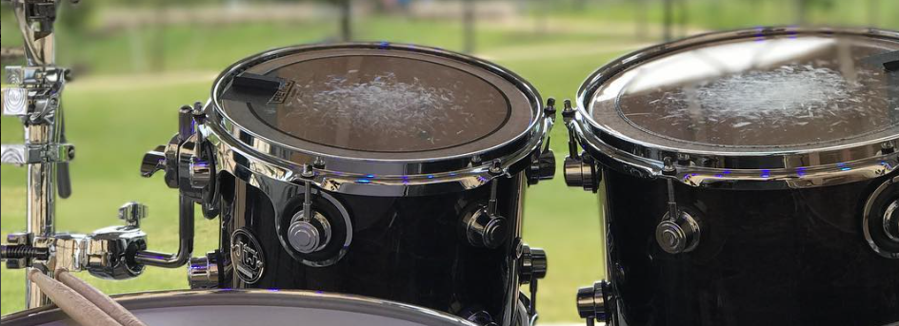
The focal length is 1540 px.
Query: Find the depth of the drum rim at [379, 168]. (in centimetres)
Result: approximately 121.9 cm
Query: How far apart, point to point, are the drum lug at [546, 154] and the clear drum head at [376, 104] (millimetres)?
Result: approximately 153 mm
